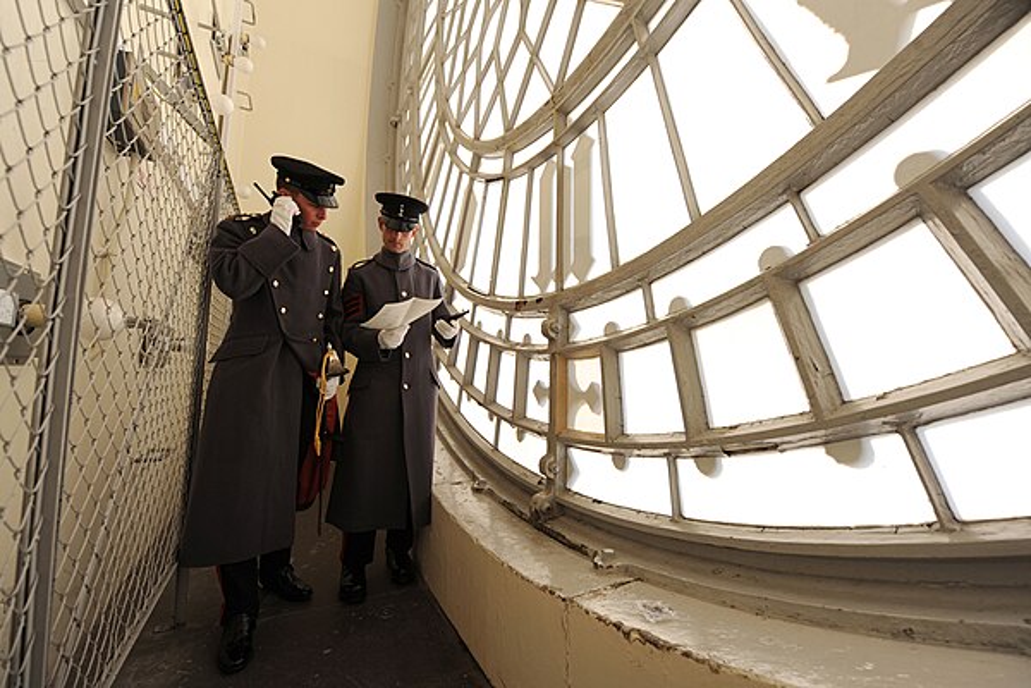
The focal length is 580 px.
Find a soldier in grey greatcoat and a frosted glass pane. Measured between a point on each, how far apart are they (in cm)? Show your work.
Soldier in grey greatcoat: pixel (262, 399), depth ~ 217.9 cm
Frosted glass pane: pixel (808, 487), depth ~ 130.2 cm
Difference in the image plane ~ 160.0 cm
Depth difference = 217.9 - 130.2 = 87.7 cm
Distance = sqrt(difference in the image plane**2 + depth difference**2) = sqrt(160.0**2 + 87.7**2) = 182.5 cm
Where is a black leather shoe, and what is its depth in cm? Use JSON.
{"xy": [236, 644], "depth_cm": 203.0}
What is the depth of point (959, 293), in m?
1.104
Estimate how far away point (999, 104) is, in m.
1.041
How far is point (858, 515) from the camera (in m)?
1.225
